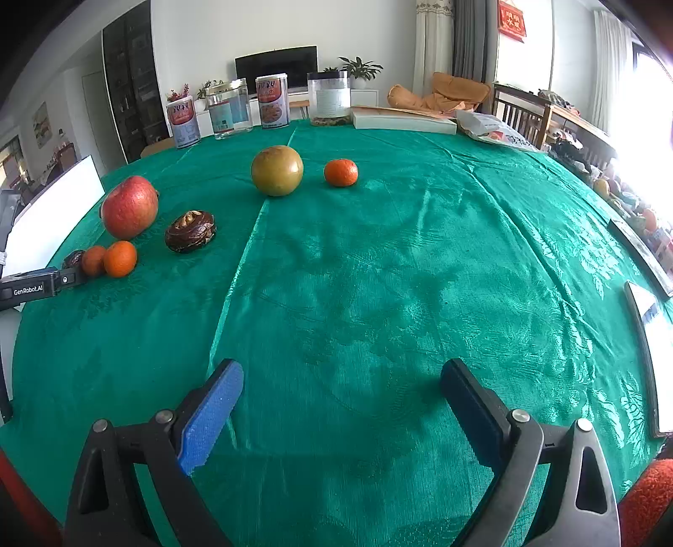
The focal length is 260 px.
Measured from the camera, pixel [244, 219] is 20.9 centimeters away.
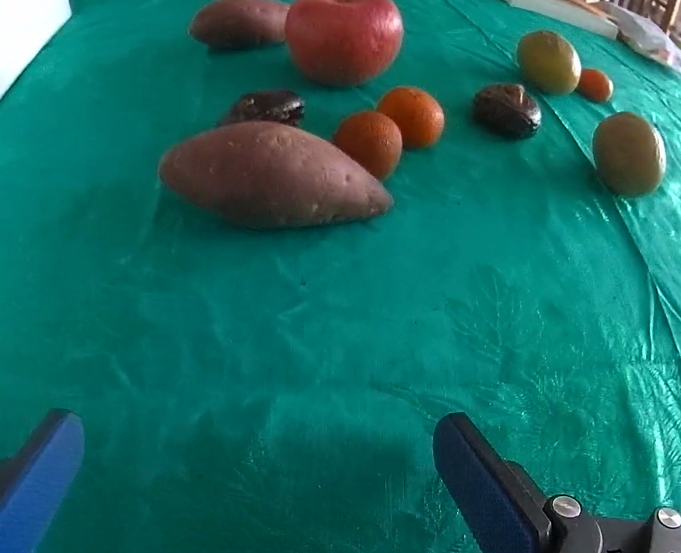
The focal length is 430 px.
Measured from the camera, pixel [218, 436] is 11.4 centimeters away.
